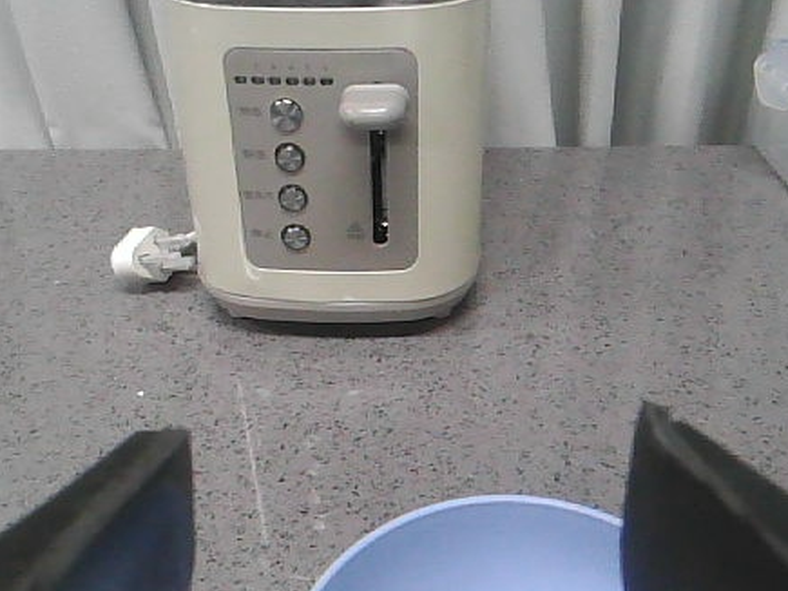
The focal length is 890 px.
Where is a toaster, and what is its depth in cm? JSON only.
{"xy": [325, 20], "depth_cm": 36.9}
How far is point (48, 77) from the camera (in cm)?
65.2
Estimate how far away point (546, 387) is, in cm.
42.5
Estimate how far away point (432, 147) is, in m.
0.402
